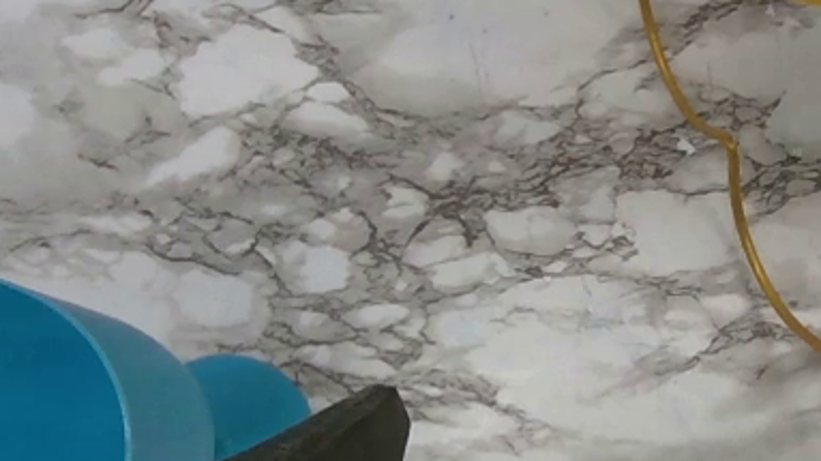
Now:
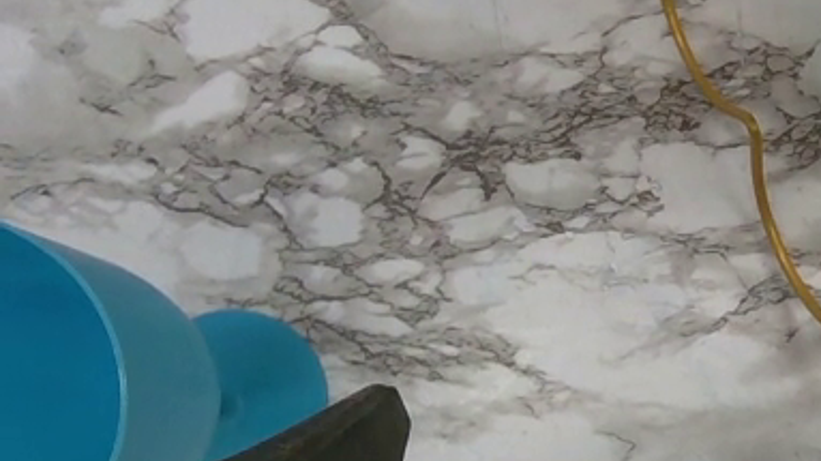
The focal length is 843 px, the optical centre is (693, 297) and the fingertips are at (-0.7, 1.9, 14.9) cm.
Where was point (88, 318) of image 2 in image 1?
[91, 367]
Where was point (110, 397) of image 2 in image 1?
[115, 442]
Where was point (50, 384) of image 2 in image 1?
[50, 429]
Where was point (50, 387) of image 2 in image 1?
[50, 431]
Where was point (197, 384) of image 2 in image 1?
[193, 427]
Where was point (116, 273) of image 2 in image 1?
[119, 327]
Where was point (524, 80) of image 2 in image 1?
[503, 132]
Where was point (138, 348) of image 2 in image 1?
[140, 398]
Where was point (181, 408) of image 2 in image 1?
[178, 450]
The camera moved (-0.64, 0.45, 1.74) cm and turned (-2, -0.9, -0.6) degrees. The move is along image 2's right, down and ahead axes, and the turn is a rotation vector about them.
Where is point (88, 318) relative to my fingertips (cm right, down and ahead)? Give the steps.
In image 1: (91, 367)
Lens distortion: too large to triangulate
Depth ≈ 24.3 cm
Right of the camera ≈ -17.7 cm
Down from the camera ≈ 0.6 cm
From the fingertips = (right, down, depth) − fingertips = (-17.7, 0.6, 24.3) − (-0.7, 1.9, 14.9) = (-17.0, -1.3, 9.4) cm
Between the fingers? no
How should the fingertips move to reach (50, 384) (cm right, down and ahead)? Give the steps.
In image 1: (50, 429)
Lens distortion: small
Corrected for the turn = (50, 429) rotated by (2, 0.9, 0.6) degrees = (72, 391)
Parallax in x = 72 − 50 = 22 px
Pixels from centre = 72 − 693 = -621 px
Depth = (focal length × move right − pixels from centre × move ahead) / parallax = (843 × (-0.64) − (-621) × 1.74) / 22 = (-539.52 − (-1080.54)) / 22 = 541.02 / 22 = 24.6 cm
Right of the camera ≈ -19.1 cm
Down from the camera ≈ 2.6 cm
From the fingertips = (right, down, depth) − fingertips = (-19.1, 2.6, 24.6) − (-0.7, 1.9, 14.9) = (-18.4, 0.7, 9.7) cm
Between the fingers? no
